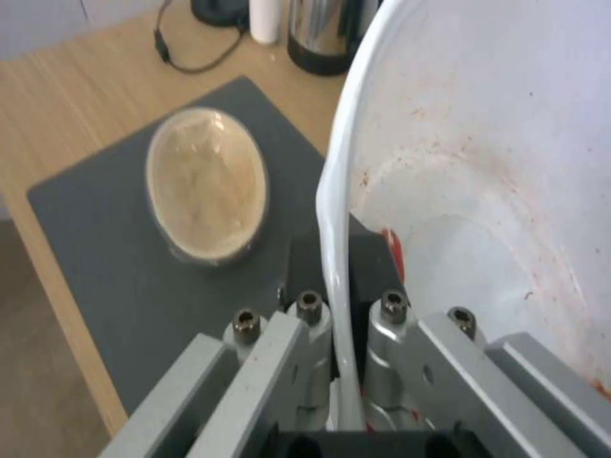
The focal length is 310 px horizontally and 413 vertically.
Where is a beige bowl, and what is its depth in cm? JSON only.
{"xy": [207, 173], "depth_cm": 47.1}
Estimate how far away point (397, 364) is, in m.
0.090
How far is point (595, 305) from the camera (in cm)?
17.8
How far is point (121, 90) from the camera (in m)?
0.576
